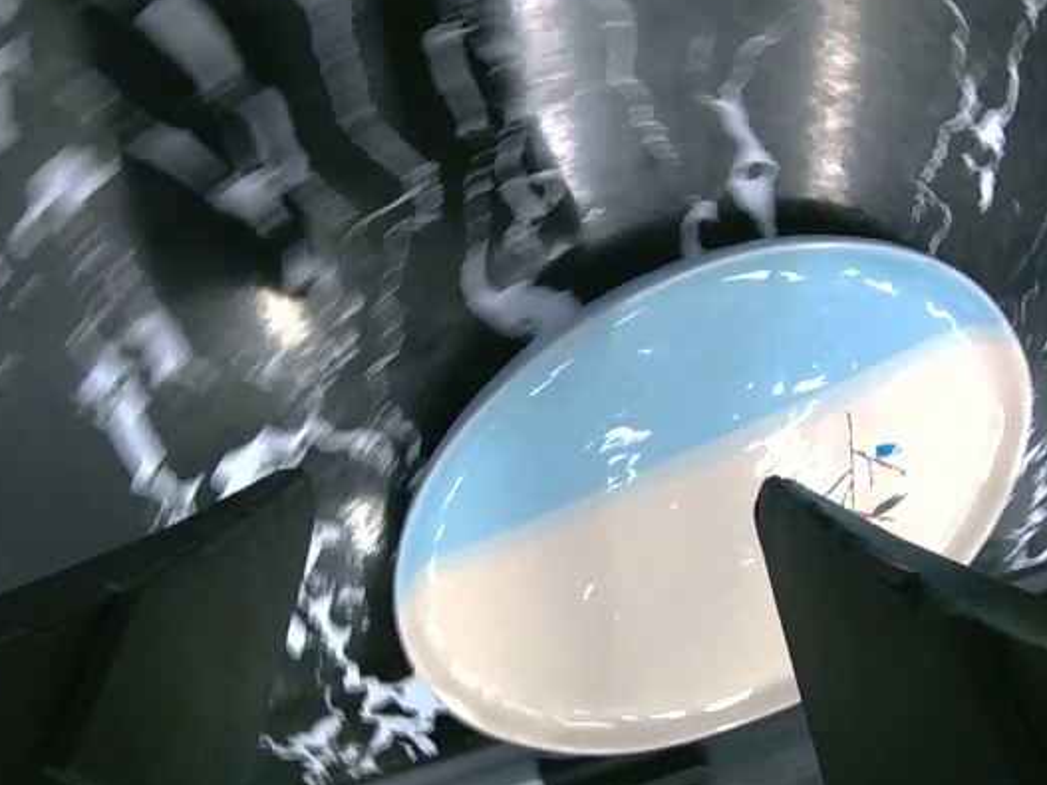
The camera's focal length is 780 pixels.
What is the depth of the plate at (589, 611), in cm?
23.1
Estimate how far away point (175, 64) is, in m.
0.14
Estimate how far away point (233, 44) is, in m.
0.14
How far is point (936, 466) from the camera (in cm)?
25.5
